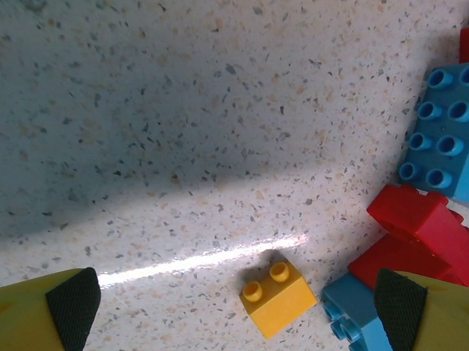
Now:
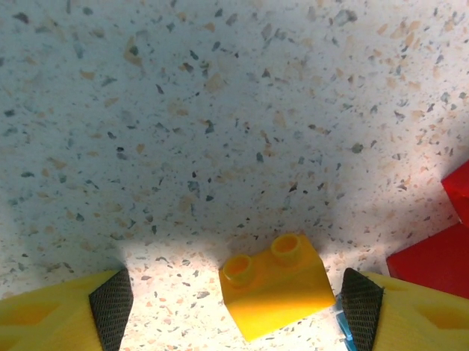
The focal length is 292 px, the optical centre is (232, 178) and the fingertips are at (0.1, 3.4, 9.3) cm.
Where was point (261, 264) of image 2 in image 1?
[266, 285]
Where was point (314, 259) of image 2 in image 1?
[298, 277]
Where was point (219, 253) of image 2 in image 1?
[238, 283]
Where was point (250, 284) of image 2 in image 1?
[261, 299]
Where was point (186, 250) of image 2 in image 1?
[216, 285]
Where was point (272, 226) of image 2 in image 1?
[267, 259]
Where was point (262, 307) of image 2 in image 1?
[272, 312]
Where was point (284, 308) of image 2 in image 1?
[286, 312]
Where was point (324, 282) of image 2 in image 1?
[307, 289]
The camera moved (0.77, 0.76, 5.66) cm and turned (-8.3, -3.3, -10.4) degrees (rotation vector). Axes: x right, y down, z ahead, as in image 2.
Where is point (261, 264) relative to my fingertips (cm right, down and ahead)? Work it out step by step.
Same point in image 1: (266, 285)
Lens distortion: small, but the parallax is too slight for a reliable depth
Estimated depth ≈ 9.2 cm
Right of the camera = (x - centre x) * depth / focal length = (261 - 232) * 9.2 / 292 = 0.9 cm
Down from the camera = (y - centre y) * depth / focal length = (264 - 178) * 9.2 / 292 = 2.7 cm
Offset = (right, down, depth) - fingertips = (0.9, 2.7, 9.2) - (0.1, 3.4, 9.3) = (0.8, -0.7, -0.1) cm
Between the fingers? yes
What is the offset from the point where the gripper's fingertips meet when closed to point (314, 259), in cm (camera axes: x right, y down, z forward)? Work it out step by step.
Same point in image 1: (298, 277)
Lens distortion: small
Corrected for the turn = (298, 277) rotated by (8.3, 3.3, 10.4) degrees = (298, 244)
Disparity in x = 298 - 314 = -16 px
Pixels from centre = 298 - 232 = 66 px
Depth = (focal length * move right - pixels from centre * move ahead) / disparity = (292 * 0.77 - 66 * 5.66) / (-16) = (224.84 - 373.56) / (-16) = -148.72 / (-16) = 9.3 cm
Right of the camera = (x - centre x) * depth / focal length = (314 - 232) * 9.3 / 292 = 2.6 cm
Down from the camera = (y - centre y) * depth / focal length = (259 - 178) * 9.3 / 292 = 2.6 cm
Offset = (right, down, depth) - fingertips = (2.6, 2.6, 9.3) - (0.1, 3.4, 9.3) = (2.5, -0.8, 0.0) cm
Between the fingers? maybe
